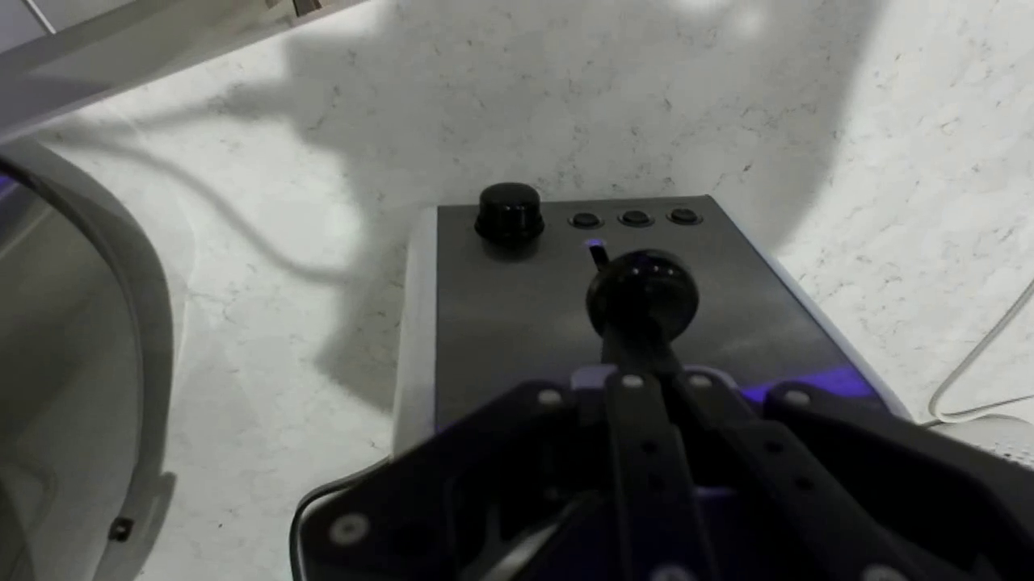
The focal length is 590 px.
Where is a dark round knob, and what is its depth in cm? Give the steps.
Location: (507, 224)
Edges: (478, 214), (540, 214)
Size in pixels = 540 - 478 = 62 px
Physical size ≈ 2.5 cm
Depth = focal length × physical size / size in pixels = 590 × 2.5 / 62 = 23.8 cm
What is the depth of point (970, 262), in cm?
36.2
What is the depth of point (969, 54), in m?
0.287
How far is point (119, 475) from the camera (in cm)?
29.2
